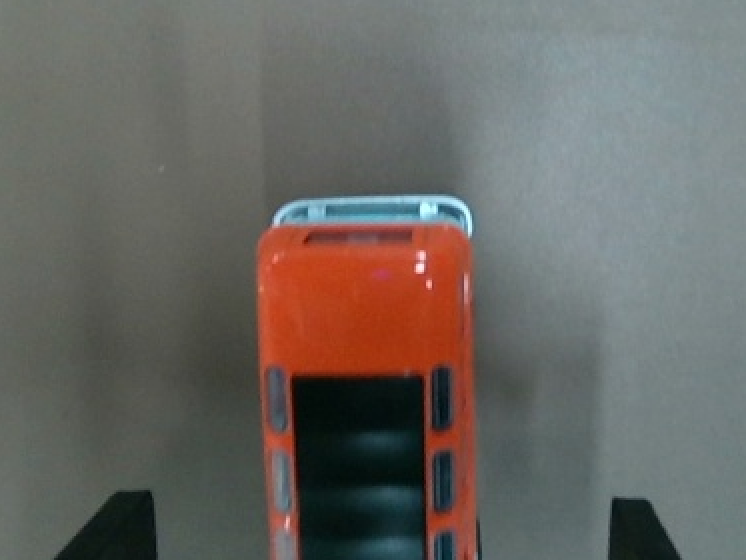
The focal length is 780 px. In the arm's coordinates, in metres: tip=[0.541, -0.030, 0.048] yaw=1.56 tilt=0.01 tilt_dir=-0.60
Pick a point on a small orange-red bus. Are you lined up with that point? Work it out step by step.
Small orange-red bus: pixel (367, 273)
Going straight down, the gripper lands at: (390, 516)
Offset right in the picture ≈ -0.003 m
Offset up in the picture ≈ 0.055 m
Picture right, in the arm's axes = (cos(yaw), sin(yaw)) = (cos(1.56), sin(1.56)) = (0.011, 1.000)
Picture up, in the arm's axes = (-sin(yaw), cos(yaw)) = (-1.000, 0.011)
Move = offset right × picture right + offset up × picture up = -0.003 × (0.011, 1.000) + 0.055 × (-1.000, 0.011) = (-0.055, -0.002) m
Target = tip + move = (0.541, -0.030) + (-0.055, -0.002) = (0.486, -0.032) m
Length of the move = √((-0.055)² + (-0.002)²) = 0.055 m
Lined up (within 0.02 m)? 0.055 ≥ 0.02, so no
